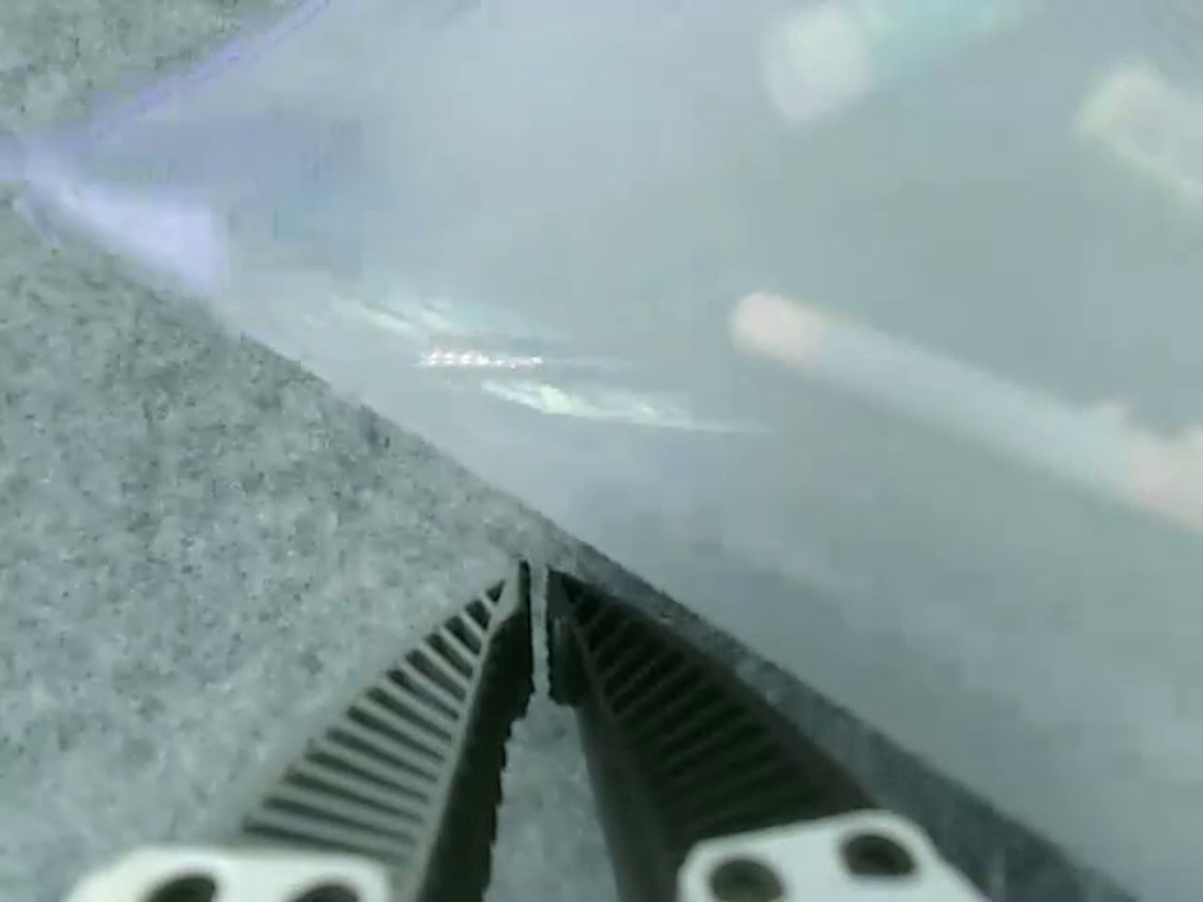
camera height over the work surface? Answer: The camera is at 15 centimeters.
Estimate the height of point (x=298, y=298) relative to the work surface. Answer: It's 0 centimeters up.
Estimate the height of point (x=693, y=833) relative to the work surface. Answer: It's 7 centimeters up.
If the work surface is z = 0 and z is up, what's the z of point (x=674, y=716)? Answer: It's 5 centimeters up.
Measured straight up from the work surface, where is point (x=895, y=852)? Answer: It's 7 centimeters up.
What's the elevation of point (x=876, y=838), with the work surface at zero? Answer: It's 7 centimeters up.
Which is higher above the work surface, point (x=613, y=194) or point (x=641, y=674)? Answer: It's point (x=641, y=674).
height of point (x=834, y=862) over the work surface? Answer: It's 8 centimeters up.
